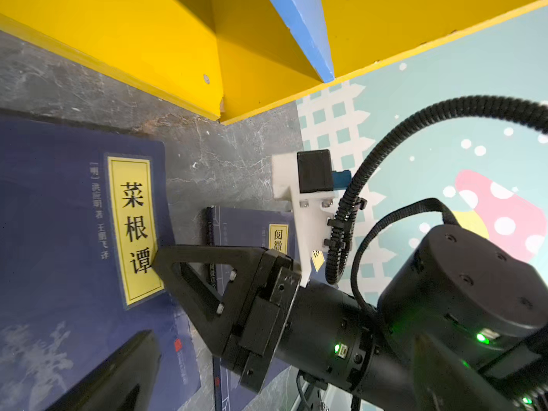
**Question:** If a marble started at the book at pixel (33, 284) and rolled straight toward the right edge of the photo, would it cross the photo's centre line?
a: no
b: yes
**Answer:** b

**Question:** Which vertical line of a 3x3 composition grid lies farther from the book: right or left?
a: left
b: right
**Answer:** b

